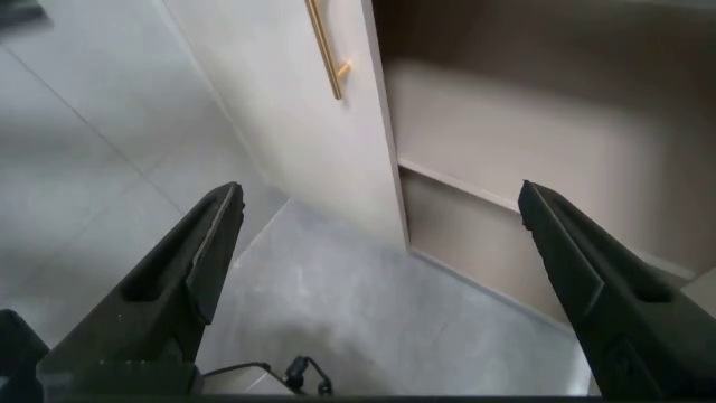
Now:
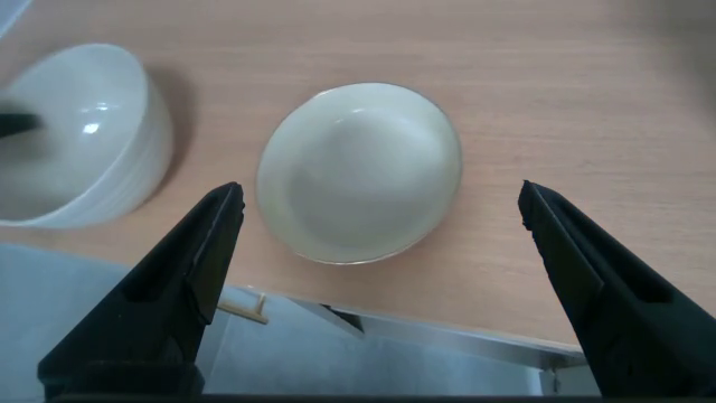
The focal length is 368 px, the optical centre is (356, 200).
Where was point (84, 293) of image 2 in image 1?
[184, 83]
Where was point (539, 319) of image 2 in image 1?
out of view
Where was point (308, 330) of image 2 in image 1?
[352, 240]
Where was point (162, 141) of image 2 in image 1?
out of view
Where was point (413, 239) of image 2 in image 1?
out of view
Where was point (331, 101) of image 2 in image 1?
out of view
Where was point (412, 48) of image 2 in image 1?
out of view
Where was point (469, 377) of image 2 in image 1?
[504, 336]
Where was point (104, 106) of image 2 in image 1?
out of view
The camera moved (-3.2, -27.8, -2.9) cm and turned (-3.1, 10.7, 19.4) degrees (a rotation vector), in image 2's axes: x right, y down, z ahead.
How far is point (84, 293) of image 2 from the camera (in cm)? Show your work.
Same point in image 1: (184, 83)
Lens distortion: small
With the camera's turn undone = (184, 83) rotated by (3.1, -10.7, -19.4) degrees = (50, 131)
Parallax in y = 131 - 293 = -162 px
Pixels from centre = 131 - 200 = -69 px
Depth = (focal length × move down - pixels from centre × move ahead) / parallax = (368 × (-27.8) - (-69) × (-2.9)) / (-162) = (-10230.4 - 200.1) / (-162) = -10430.5 / (-162) = 64.4 cm
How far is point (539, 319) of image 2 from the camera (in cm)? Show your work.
Same point in image 1: out of view, so can't triangulate
Depth ≈ 20.2 cm
